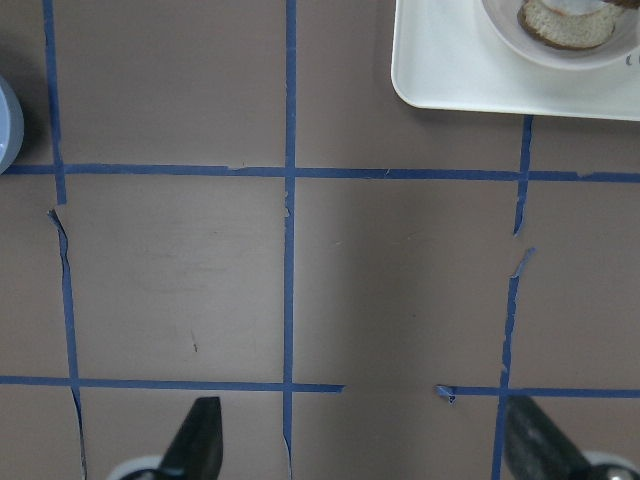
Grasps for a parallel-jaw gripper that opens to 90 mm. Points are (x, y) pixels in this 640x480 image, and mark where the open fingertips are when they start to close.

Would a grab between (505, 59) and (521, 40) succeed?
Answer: Yes

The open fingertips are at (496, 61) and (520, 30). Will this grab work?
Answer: Yes

